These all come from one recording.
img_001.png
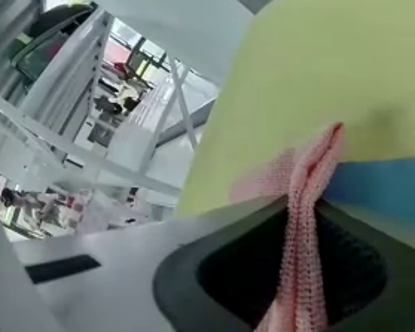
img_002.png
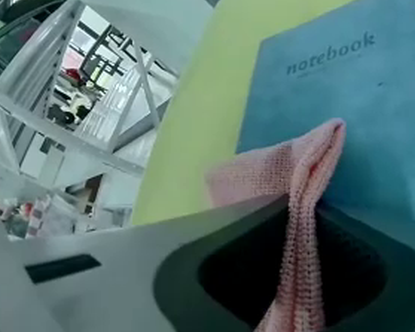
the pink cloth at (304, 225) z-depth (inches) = 4
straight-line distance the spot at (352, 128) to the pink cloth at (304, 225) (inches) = 2
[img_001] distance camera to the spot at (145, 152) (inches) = 33
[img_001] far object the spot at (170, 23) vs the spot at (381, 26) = spot at (170, 23)
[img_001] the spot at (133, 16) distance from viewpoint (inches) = 27
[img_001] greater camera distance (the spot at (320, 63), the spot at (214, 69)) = spot at (214, 69)
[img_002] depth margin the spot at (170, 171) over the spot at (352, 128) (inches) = 7
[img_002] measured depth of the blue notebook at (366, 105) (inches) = 4
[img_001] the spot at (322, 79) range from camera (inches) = 6
